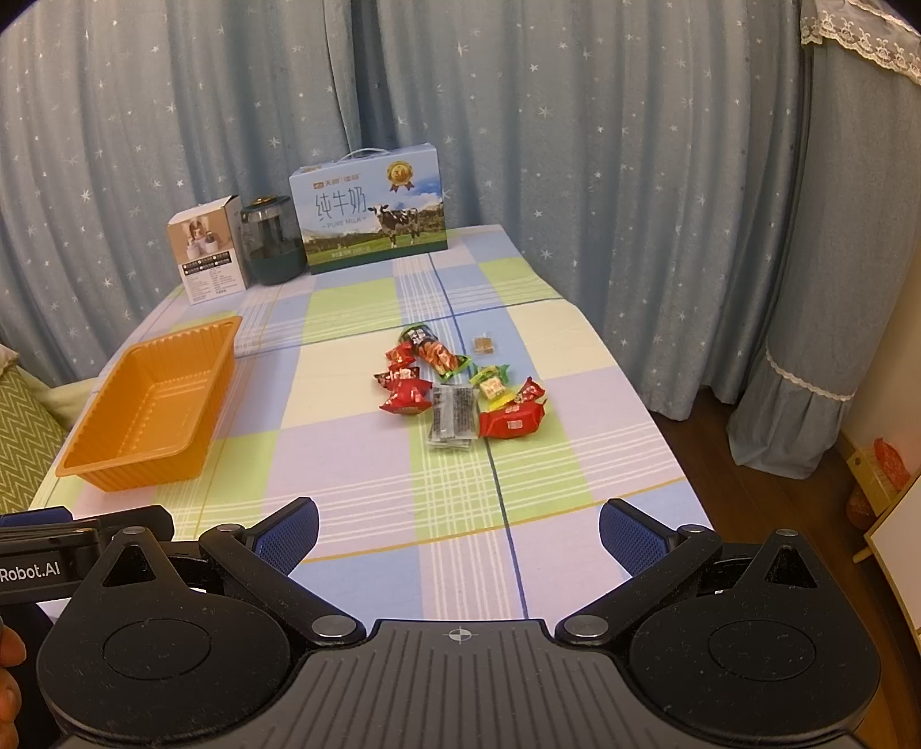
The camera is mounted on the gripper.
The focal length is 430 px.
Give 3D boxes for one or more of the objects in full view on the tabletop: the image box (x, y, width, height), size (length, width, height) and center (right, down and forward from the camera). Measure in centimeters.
red snack packet: [479, 400, 66, 38]; [5.9, 2.5, 3.1]; [4.8, 4.6, 40.9] cm
clear plastic packet: [429, 385, 50, 63]; [7.3, 4.4, 2.1]; [-0.6, 4.3, 42.8] cm

